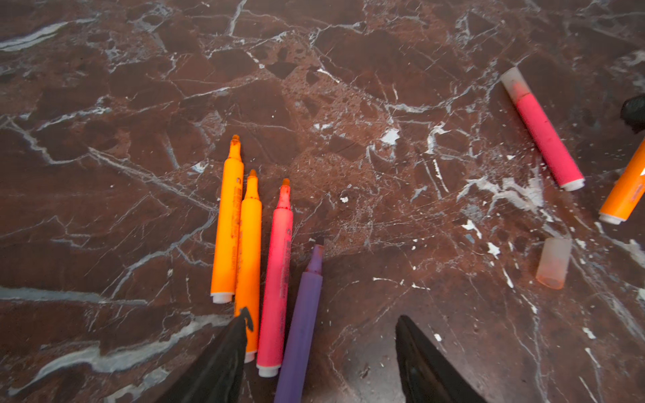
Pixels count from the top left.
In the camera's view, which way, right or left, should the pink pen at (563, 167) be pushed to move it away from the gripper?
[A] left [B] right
B
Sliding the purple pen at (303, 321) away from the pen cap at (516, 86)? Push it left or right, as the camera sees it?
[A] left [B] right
A
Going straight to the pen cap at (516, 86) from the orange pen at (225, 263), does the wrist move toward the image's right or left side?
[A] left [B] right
B
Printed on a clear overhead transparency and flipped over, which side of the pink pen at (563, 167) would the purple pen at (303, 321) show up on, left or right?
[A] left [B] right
B
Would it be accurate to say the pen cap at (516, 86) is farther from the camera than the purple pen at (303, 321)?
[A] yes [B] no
A
